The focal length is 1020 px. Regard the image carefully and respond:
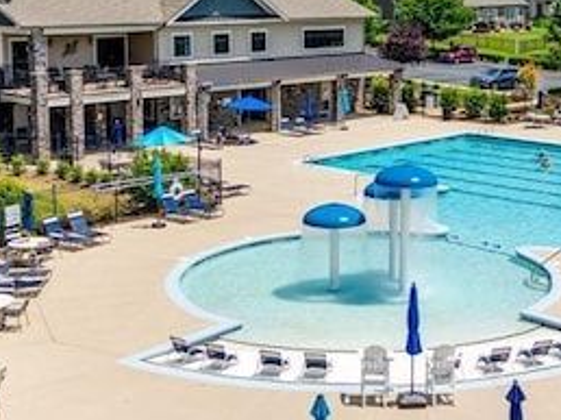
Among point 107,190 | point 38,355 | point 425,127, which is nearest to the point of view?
point 38,355

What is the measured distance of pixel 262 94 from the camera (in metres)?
47.5

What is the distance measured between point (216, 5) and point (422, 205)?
79.7 feet

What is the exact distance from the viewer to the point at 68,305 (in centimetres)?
2294

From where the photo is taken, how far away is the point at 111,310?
22.6 metres

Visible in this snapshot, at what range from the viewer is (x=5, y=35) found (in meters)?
40.6

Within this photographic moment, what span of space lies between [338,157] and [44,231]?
50.0ft

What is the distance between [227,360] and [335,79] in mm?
31272

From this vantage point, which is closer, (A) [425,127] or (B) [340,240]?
(B) [340,240]

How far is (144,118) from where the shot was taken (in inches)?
1750

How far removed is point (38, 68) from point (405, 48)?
26.0 m

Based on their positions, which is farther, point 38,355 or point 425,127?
point 425,127

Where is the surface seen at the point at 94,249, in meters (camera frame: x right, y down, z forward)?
(-4.82, 0.97, 27.66)

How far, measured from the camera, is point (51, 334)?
834 inches

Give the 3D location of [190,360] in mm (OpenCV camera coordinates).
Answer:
(-1633, 2746, 19540)

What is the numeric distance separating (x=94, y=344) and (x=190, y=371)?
240cm

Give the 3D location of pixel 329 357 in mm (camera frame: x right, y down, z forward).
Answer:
(944, 2753, 19490)

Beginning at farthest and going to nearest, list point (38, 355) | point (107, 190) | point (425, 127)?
point (425, 127)
point (107, 190)
point (38, 355)

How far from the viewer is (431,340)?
20473 millimetres

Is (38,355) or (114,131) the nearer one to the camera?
(38,355)

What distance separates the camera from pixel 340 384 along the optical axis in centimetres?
1809

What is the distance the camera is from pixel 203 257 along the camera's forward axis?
26.6 m

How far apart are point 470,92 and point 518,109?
254 cm
